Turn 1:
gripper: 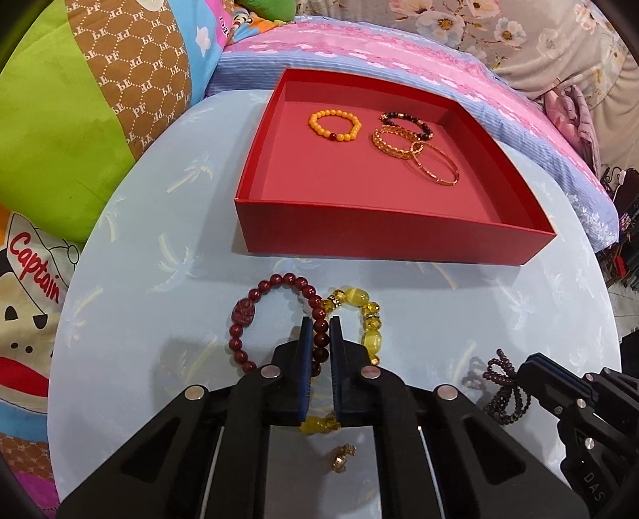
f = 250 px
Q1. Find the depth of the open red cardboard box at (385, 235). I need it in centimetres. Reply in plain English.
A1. From the lens, the open red cardboard box at (385, 235) is about 13.7 cm away.

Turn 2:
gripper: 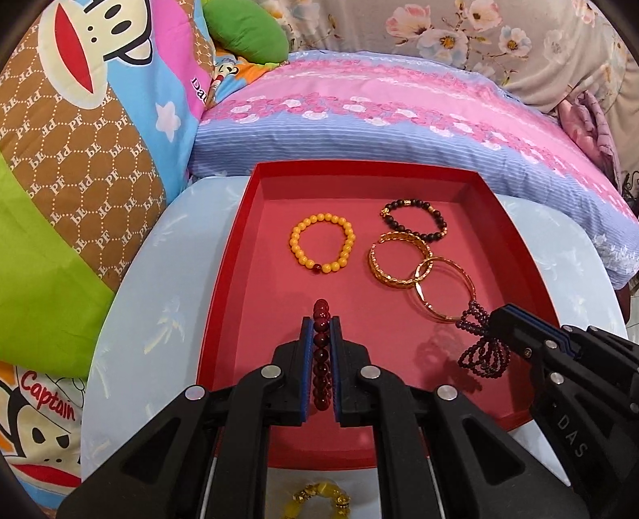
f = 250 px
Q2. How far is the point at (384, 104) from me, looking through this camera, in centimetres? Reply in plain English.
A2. In camera coordinates, the point at (384, 104) has a depth of 36.5 cm.

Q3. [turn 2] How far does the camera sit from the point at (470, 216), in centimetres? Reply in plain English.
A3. Relative to the camera, the point at (470, 216) sits at a depth of 23.7 cm.

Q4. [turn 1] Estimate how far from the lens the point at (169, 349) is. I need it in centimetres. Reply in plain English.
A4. Relative to the camera, the point at (169, 349) sits at a depth of 11.7 cm.

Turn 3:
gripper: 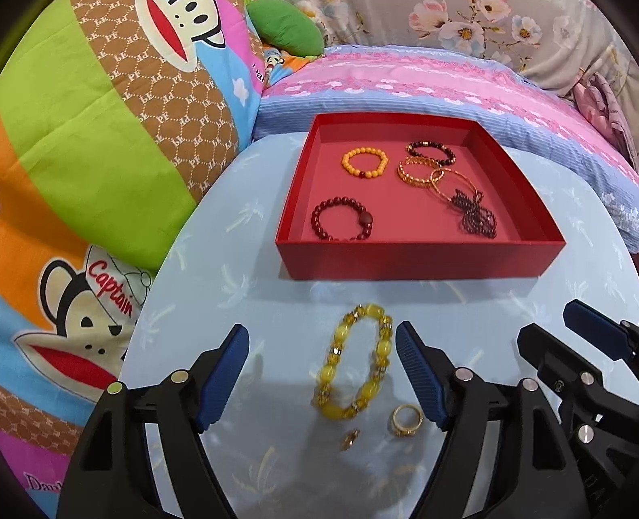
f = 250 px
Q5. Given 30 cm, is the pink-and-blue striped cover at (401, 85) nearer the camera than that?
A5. No.

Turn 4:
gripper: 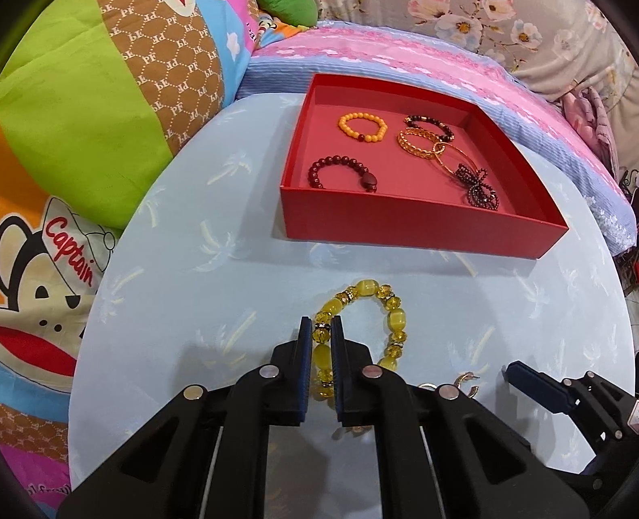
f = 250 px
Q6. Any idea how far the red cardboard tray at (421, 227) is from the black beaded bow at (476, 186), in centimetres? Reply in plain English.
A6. Taking depth into account, the red cardboard tray at (421, 227) and the black beaded bow at (476, 186) are 11.2 cm apart.

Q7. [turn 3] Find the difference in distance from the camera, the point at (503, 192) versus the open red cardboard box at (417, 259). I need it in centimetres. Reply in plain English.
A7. Relative to the open red cardboard box at (417, 259), the point at (503, 192) is further back by 6.1 cm.

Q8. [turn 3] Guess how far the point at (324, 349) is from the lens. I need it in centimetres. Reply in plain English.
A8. Measured from the camera, the point at (324, 349) is 16.8 cm away.

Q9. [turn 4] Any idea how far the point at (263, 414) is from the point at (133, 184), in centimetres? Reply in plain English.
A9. In the real scene, the point at (263, 414) and the point at (133, 184) are separated by 24.0 cm, point to point.

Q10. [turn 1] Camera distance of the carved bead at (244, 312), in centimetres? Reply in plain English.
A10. The depth of the carved bead at (244, 312) is 13.1 cm.

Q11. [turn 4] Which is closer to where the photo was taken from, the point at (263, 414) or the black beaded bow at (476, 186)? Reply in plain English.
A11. The nearer to the camera, of the point at (263, 414) and the black beaded bow at (476, 186), is the point at (263, 414).

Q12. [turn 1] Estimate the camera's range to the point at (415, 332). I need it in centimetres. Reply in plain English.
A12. The z-distance from the camera to the point at (415, 332) is 13.9 cm.

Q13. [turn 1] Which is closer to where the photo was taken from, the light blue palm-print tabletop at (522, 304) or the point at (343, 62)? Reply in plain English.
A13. Depth-wise, of the light blue palm-print tabletop at (522, 304) and the point at (343, 62), the nearer is the light blue palm-print tabletop at (522, 304).

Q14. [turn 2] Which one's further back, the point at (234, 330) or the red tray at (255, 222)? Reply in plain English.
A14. Between the point at (234, 330) and the red tray at (255, 222), the object deeper in the scene is the red tray at (255, 222).

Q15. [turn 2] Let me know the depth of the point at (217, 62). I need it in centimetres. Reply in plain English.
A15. Measured from the camera, the point at (217, 62) is 45.7 cm away.

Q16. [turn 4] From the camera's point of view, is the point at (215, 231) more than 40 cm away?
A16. No.

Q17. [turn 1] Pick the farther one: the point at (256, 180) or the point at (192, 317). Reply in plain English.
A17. Of the point at (256, 180) and the point at (192, 317), the one farther from the camera is the point at (256, 180).

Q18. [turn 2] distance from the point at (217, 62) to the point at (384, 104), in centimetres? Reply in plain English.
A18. The distance of the point at (217, 62) from the point at (384, 104) is about 46.1 cm.

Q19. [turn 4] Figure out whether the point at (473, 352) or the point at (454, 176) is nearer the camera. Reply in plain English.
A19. Of the point at (454, 176) and the point at (473, 352), the shallower in depth is the point at (473, 352).

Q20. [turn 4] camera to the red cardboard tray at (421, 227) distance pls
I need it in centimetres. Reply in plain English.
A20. The z-distance from the camera to the red cardboard tray at (421, 227) is 15.1 cm.

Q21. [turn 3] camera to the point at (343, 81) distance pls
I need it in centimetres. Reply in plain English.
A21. From where the picture was taken, the point at (343, 81) is about 43.6 cm away.

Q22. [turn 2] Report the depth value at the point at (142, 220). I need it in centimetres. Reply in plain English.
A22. The camera depth at the point at (142, 220) is 22.7 cm.

